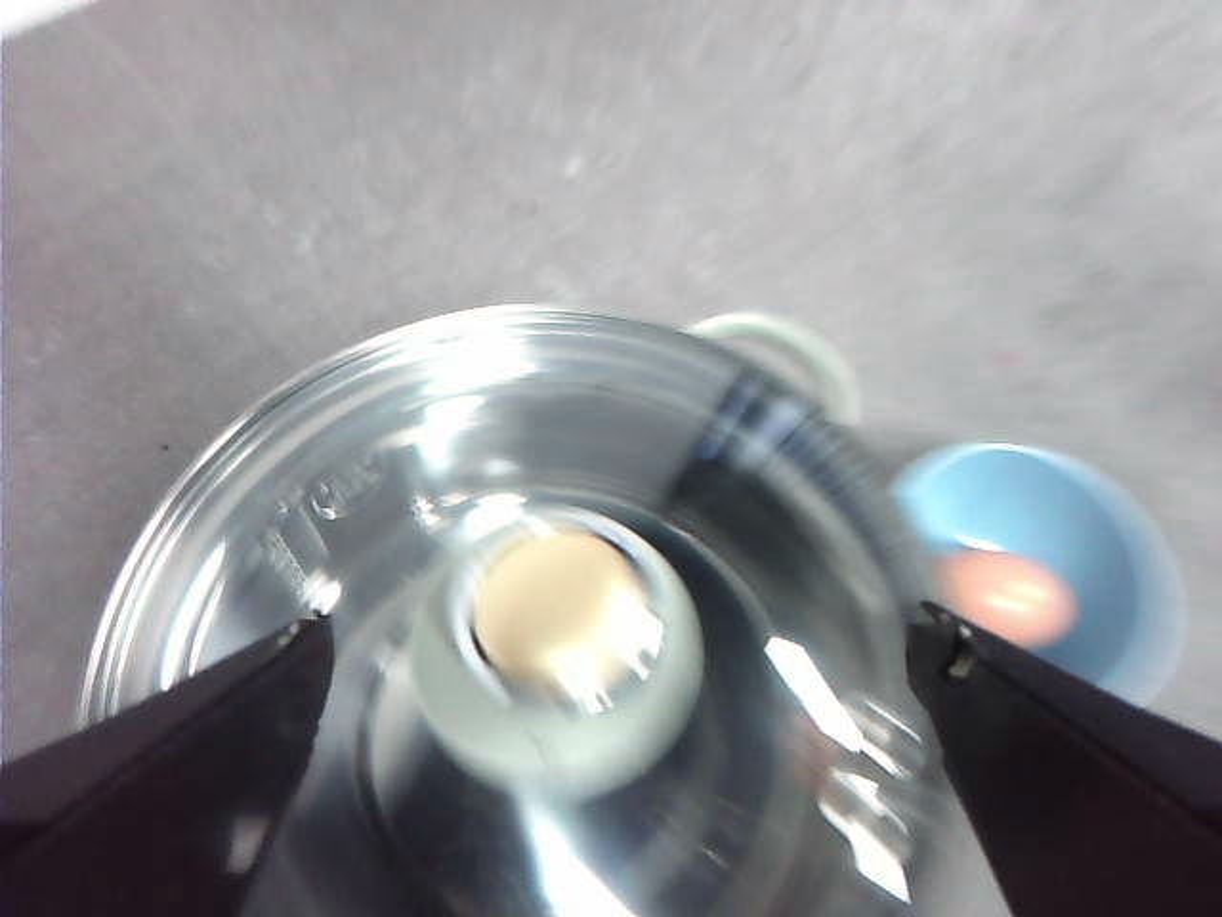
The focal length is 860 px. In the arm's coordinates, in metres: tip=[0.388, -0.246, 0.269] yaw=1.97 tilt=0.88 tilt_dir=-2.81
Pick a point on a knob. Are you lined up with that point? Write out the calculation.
Knob: pixel (560, 658)
Going straight down, the gripper lands at: (598, 751)
Error right in the image ≈ -0.010 m
Error up in the image ≈ 0.015 m
Image right, in the arm's axes = (cos(yaw), sin(yaw)) = (cos(1.97), sin(1.97)) = (-0.389, 0.921)
Image up, in the arm's axes = (-sin(yaw), cos(yaw)) = (-0.921, -0.389)
Move = error right * image right + error up * image up = -0.010 * (-0.389, 0.921) + 0.015 * (-0.921, -0.389) = (-0.010, -0.015) m
Target = tip + move = (0.388, -0.246) + (-0.010, -0.015) = (0.378, -0.261) m
Distance to move = sqrt((-0.010)^2 + (-0.015)^2) = 0.018 m
Lined up (within 0.02 m)? 0.018 < 0.02, so yes
